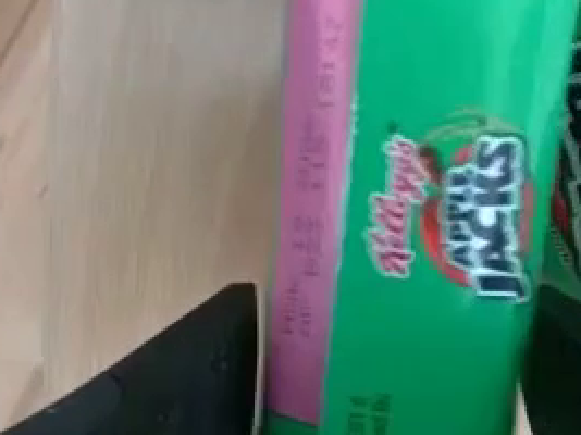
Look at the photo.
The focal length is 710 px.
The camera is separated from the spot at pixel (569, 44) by 9 cm.
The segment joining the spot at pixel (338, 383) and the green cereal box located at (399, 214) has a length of 2 cm.
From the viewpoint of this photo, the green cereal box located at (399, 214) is 9 cm away.
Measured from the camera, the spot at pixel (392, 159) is 9 cm away.
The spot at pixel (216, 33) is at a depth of 20 cm.
